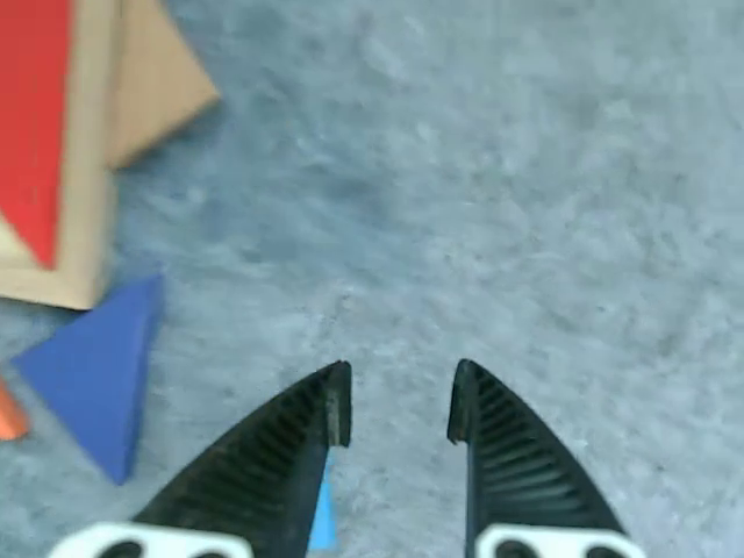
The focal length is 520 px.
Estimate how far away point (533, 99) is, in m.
0.135
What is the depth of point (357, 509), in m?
0.163
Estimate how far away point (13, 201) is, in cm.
13.1
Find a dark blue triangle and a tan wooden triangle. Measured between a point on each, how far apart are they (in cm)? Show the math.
Dark blue triangle: pixel (88, 371), depth ≈ 14.1 cm
Tan wooden triangle: pixel (164, 86), depth ≈ 12.5 cm
Offset across the image ≈ 7.6 cm
Depth offset = 14.1 - 12.5 = 1.6 cm
Straight-line distance = √(offset across the image² + depth offset²) = √(7.6² + 1.6²) = 7.8 cm
